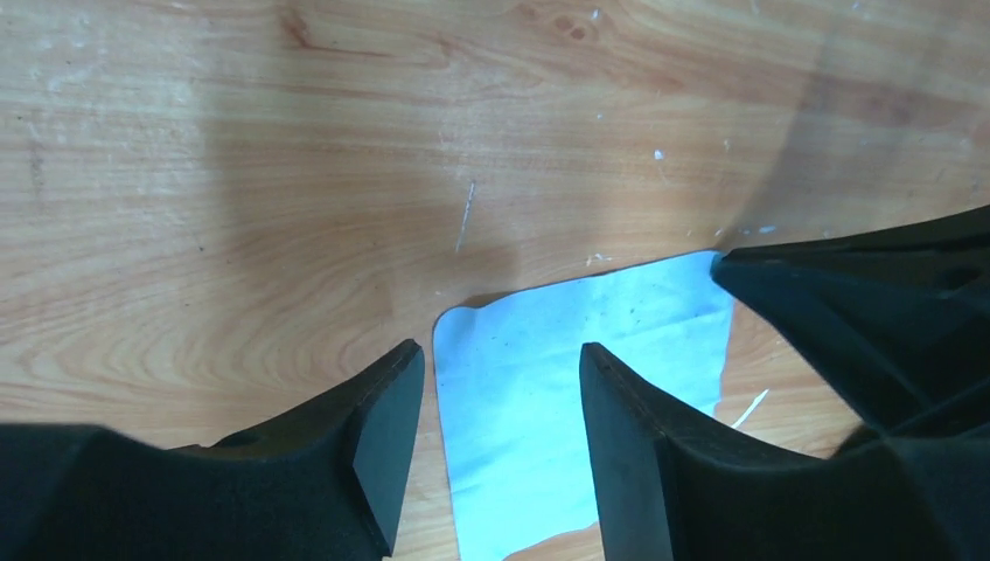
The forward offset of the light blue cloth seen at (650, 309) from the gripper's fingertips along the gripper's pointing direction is 1.7 inches.
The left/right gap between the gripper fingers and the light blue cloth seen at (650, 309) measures 2.3 inches to the right.
